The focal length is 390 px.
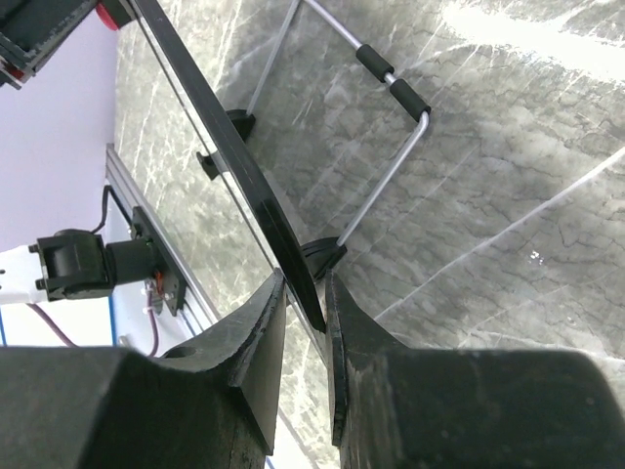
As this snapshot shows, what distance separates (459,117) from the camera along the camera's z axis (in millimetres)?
197

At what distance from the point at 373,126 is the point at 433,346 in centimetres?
13.9

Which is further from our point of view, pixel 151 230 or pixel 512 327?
pixel 151 230

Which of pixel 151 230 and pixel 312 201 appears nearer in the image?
pixel 312 201

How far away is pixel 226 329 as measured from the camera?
0.088 metres

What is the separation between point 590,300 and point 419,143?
0.371 feet

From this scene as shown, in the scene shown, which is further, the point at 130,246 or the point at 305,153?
the point at 130,246

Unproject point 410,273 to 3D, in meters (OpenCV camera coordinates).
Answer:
(0.055, 0.024, 0.232)

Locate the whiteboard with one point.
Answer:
[234,147]

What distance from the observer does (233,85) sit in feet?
1.174

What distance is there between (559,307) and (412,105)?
0.126 meters

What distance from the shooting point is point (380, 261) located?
250 mm

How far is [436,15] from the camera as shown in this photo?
0.198 metres

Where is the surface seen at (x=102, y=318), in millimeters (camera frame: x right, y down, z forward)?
(-522, 204, 910)

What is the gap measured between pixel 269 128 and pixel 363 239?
0.135m

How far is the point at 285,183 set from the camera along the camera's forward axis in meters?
0.316

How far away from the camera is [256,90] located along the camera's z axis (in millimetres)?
330

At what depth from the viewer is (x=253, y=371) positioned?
0.069 m

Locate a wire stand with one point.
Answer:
(391, 166)
